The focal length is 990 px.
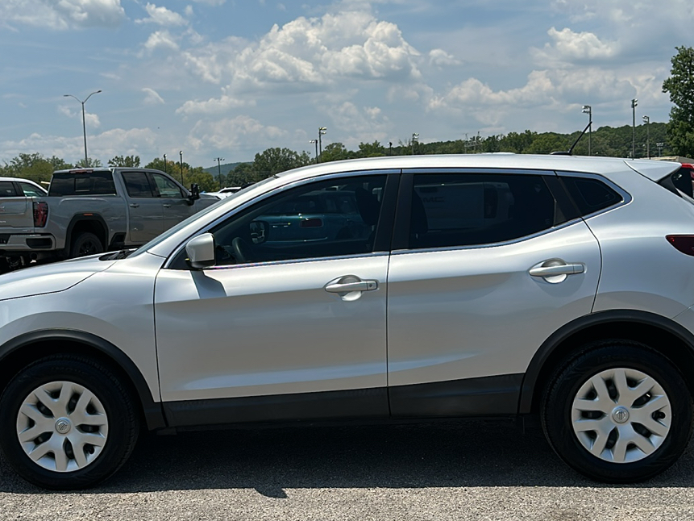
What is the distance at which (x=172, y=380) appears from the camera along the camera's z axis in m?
5.00

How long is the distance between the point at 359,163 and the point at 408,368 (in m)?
1.13

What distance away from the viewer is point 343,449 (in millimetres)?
5719

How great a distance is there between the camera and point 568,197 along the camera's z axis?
204 inches

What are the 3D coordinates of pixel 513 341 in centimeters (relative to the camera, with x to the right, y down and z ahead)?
(83, 41, 498)

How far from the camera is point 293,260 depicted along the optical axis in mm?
5054

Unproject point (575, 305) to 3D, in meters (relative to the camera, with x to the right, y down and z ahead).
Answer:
(1.14, 0.22, 4.97)

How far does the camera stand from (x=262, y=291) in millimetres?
4945

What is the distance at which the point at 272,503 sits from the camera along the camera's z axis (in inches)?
189

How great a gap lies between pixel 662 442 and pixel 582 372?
0.54 meters

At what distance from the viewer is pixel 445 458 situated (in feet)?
18.1

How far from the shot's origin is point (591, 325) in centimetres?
497

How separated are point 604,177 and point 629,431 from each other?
131 cm

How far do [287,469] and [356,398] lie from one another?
2.22 feet

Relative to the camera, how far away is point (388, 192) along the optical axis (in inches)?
204

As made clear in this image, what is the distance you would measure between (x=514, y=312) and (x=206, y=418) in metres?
1.65

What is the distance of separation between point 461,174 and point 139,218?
45.0 feet

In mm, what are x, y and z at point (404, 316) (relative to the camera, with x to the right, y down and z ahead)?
(285, 280, 4955)
